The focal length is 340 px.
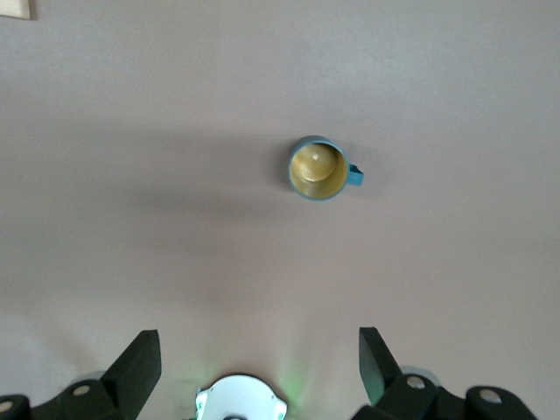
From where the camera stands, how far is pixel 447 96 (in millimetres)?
495

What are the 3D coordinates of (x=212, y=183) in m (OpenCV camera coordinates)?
(-0.115, -0.046, 0.555)

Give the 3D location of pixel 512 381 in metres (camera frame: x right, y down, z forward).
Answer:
(0.448, 0.332, 0.653)

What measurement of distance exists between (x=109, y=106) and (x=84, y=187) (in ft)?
0.483

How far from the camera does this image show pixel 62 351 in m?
0.685

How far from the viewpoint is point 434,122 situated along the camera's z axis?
1.665ft

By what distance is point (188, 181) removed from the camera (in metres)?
0.556

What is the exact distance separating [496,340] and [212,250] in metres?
0.551

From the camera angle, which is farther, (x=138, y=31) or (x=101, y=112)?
(x=101, y=112)

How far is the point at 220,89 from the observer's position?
0.507m

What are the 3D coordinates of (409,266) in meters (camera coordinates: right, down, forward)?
(0.220, 0.096, 0.586)

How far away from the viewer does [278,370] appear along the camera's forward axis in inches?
26.48

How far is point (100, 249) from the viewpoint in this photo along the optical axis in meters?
0.605

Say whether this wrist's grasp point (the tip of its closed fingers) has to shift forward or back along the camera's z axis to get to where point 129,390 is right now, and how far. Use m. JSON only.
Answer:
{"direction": "back", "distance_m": 0.044}

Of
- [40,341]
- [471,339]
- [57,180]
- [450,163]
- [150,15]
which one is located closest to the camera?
[150,15]

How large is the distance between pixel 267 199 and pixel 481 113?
1.151 ft

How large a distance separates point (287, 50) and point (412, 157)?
0.814ft

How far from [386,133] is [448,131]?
93 mm

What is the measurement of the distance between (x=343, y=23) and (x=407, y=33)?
3.57 inches

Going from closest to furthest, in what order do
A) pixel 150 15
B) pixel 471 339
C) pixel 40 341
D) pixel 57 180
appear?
pixel 150 15 → pixel 57 180 → pixel 471 339 → pixel 40 341

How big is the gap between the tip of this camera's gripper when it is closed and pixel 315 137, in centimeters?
39.3

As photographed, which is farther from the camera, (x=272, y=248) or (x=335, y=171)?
(x=272, y=248)

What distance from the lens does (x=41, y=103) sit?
0.527 meters

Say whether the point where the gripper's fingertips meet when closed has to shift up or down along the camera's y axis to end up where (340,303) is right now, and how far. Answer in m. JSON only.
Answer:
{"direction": "down", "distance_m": 0.107}

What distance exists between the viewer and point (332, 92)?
501mm

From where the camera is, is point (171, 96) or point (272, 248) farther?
point (272, 248)

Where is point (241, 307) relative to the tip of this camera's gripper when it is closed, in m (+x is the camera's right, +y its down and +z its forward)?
(-0.064, 0.119, 0.465)
